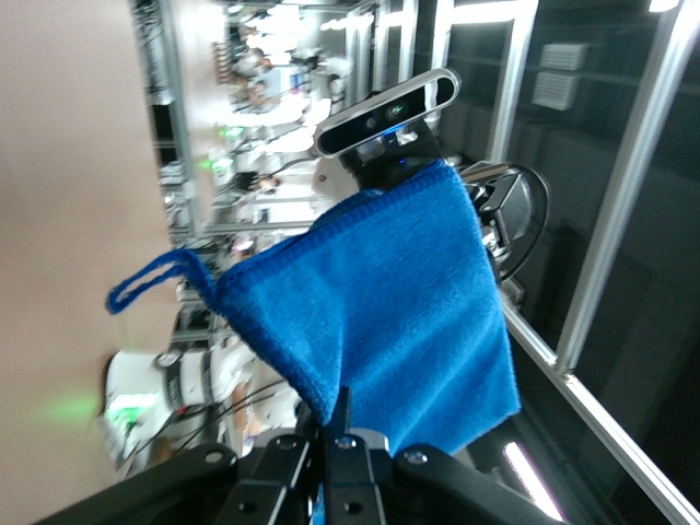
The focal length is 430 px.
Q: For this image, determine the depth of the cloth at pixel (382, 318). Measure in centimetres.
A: The range from the camera to the cloth at pixel (382, 318) is 16.9 centimetres.
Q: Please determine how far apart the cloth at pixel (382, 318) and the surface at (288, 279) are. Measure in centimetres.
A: Going straight from the cloth at pixel (382, 318) to the surface at (288, 279) covers 4.6 centimetres.
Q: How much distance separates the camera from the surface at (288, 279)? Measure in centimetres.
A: The estimated depth of the surface at (288, 279) from the camera is 14.2 centimetres.
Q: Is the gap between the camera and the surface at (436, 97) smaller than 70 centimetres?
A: yes
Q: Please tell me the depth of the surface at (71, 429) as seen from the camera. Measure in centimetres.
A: From where the picture was taken, the surface at (71, 429) is about 70.5 centimetres away.
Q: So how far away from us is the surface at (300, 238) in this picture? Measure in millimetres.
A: The distance between the lens and the surface at (300, 238) is 152 millimetres.
